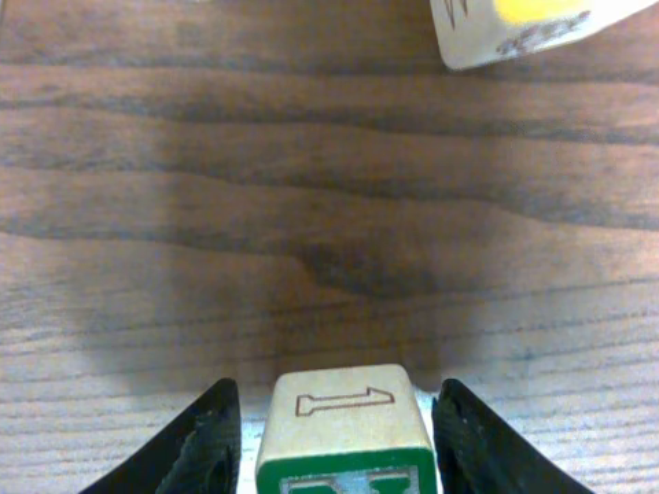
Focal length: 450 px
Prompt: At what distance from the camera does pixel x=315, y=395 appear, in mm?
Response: 86 mm.

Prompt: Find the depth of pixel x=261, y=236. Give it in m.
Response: 0.095 m.

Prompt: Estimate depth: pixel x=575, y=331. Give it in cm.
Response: 10.0 cm.

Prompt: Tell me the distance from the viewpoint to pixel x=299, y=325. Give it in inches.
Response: 3.9 in.

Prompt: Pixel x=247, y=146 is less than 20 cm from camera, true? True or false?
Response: True.

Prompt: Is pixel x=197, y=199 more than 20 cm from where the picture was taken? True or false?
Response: False.

